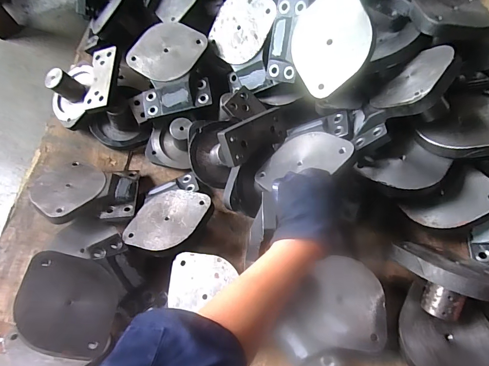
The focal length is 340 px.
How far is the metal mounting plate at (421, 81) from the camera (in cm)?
51.2
